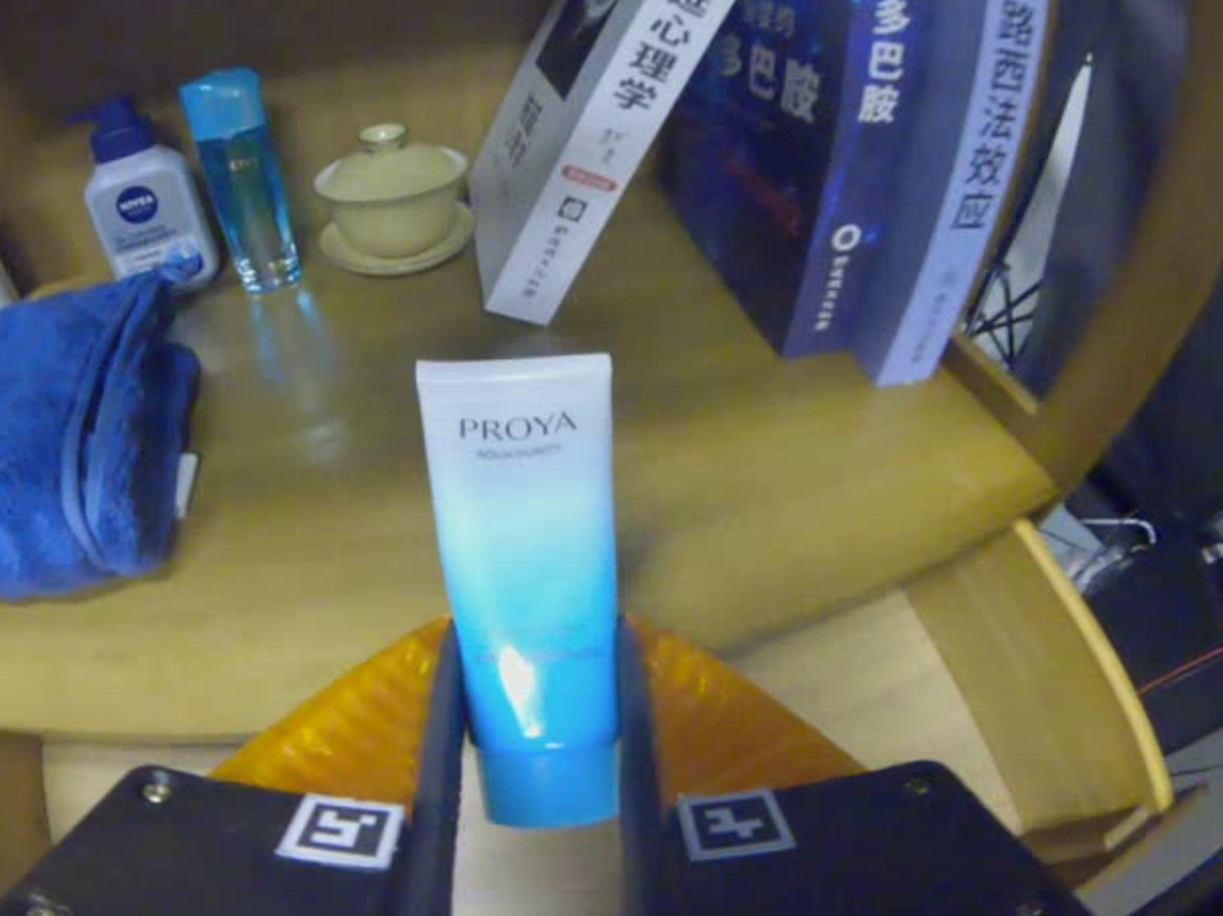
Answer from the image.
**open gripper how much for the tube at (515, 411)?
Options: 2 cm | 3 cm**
3 cm

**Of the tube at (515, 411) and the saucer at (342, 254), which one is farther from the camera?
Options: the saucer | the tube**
the saucer

